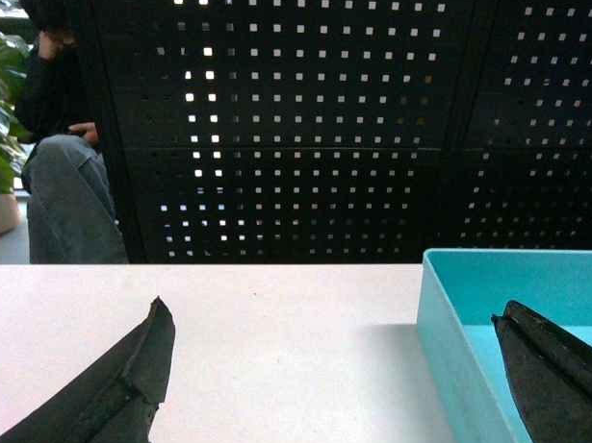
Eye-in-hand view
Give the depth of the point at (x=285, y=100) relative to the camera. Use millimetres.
682 mm
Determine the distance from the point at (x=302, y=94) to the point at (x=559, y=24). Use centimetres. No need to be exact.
45 cm
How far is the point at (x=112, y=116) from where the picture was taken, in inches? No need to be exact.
27 in
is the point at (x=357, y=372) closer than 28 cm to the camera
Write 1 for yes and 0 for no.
0
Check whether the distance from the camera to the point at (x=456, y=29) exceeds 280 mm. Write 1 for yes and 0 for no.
1
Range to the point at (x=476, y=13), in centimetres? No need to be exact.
63 cm
